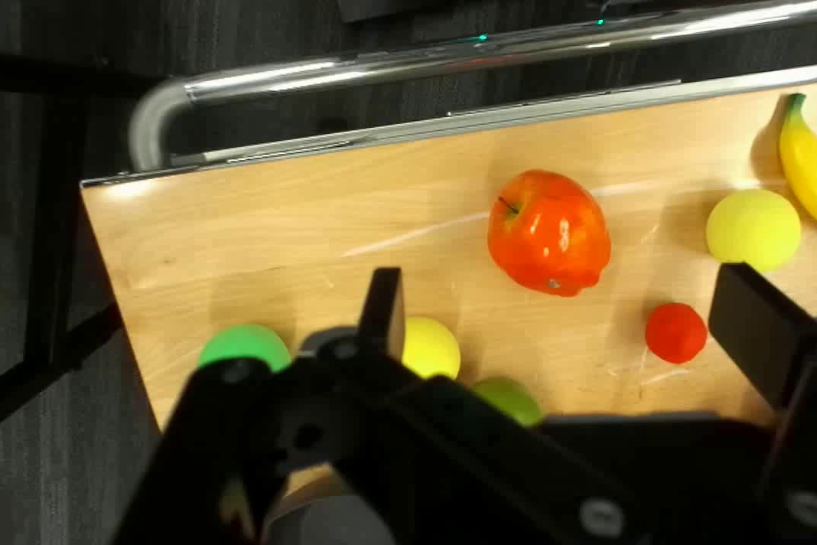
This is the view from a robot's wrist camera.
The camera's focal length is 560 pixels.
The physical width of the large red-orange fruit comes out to 84 millimeters.
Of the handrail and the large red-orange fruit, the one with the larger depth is the handrail.
